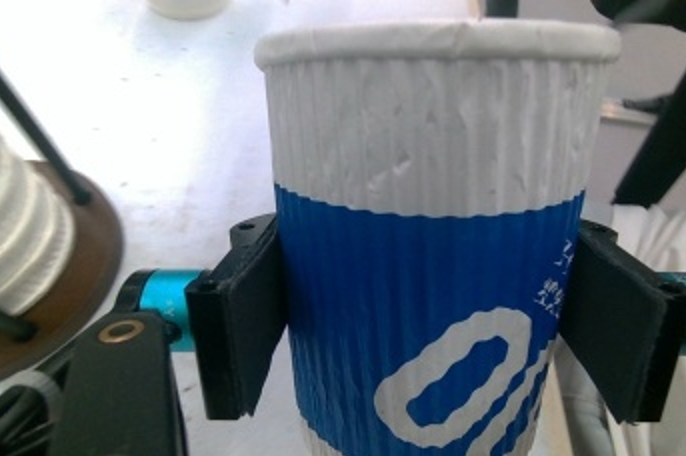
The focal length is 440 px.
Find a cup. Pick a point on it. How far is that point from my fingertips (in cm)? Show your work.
Where the fingertips would meet: pixel (418, 263), depth: about 11.2 cm
Cup: pixel (435, 301), depth: about 6.8 cm
Ahead = object depth - fingertip depth = 6.8 - 11.2 = -4.4 cm
Right of the fingertips: about -0.2 cm
Down from the fingertips: about 0.3 cm
Total distance = sqrt(ahead^2 + right^2 + down^2) = sqrt((-4.4)^2 + (-0.2)^2 + 0.3^2) = 4.4 cm
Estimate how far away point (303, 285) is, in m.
0.080
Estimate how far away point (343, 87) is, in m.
0.060
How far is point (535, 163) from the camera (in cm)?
6.4
